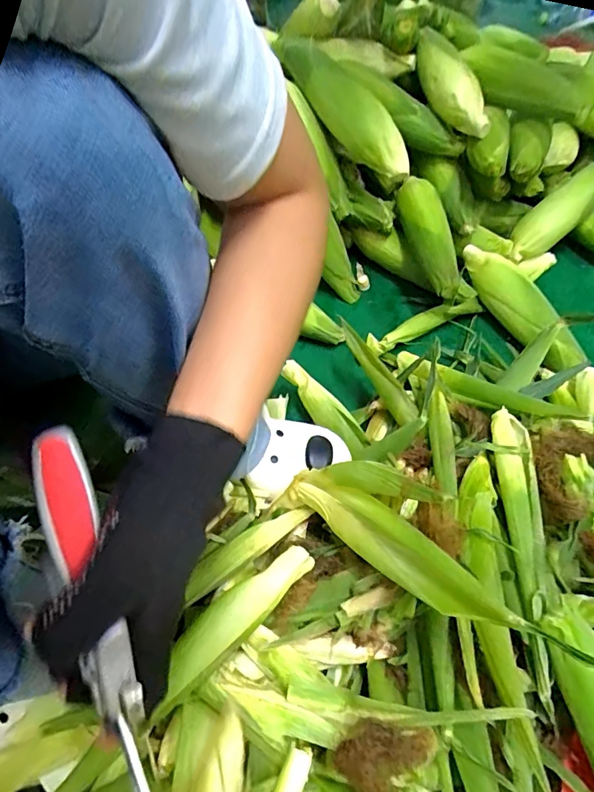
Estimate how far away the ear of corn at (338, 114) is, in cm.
63.3
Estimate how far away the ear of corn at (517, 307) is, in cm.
64.0
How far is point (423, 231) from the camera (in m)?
0.626
